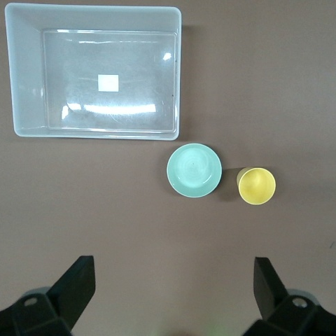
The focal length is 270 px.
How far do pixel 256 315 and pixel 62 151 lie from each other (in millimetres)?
632

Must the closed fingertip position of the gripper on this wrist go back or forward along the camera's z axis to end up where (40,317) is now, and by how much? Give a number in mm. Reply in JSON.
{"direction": "back", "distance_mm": 64}

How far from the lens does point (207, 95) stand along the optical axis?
0.60 meters

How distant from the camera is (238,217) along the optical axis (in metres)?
0.64

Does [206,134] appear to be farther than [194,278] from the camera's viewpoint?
No

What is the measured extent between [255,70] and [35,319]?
0.61 meters

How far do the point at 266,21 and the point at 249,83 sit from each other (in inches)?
5.30

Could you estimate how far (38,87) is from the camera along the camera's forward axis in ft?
2.02

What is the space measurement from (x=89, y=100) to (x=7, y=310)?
1.867ft

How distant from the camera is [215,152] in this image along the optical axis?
62.4cm

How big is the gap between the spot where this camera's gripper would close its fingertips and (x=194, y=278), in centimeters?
55.6

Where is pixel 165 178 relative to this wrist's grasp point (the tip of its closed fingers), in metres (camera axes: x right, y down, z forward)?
(-0.008, -0.040, 0.477)

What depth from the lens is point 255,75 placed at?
588 mm

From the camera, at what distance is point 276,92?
58.9 centimetres

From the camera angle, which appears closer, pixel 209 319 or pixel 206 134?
pixel 206 134

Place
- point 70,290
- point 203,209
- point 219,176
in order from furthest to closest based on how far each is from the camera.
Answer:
point 203,209 > point 219,176 > point 70,290

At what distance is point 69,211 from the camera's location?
0.67 metres

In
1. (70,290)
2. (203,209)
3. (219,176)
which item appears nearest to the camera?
(70,290)

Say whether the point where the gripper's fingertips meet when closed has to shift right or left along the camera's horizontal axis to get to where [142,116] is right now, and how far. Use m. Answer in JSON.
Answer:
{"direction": "left", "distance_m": 0.060}

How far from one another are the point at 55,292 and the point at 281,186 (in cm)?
59.3

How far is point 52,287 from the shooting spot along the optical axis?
121 mm

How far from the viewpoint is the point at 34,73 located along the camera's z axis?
0.60m

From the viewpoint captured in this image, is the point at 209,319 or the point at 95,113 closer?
the point at 95,113

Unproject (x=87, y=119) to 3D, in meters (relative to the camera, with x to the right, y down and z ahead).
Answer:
(-0.181, -0.111, 0.636)

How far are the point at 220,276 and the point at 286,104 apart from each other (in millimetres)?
444

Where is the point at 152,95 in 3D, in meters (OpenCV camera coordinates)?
(-0.034, -0.162, 0.616)

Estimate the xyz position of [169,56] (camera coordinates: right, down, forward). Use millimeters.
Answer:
(5, -245, 599)
